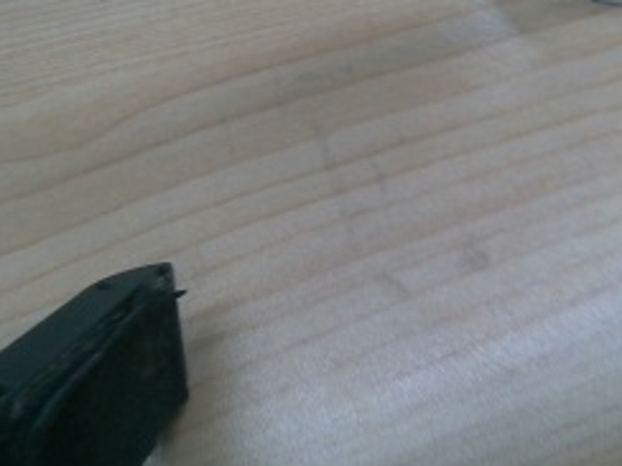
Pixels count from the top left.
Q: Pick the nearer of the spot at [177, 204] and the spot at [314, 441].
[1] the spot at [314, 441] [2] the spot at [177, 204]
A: 1
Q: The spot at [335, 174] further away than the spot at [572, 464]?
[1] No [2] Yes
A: 2
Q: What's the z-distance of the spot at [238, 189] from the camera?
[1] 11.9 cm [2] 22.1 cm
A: 1
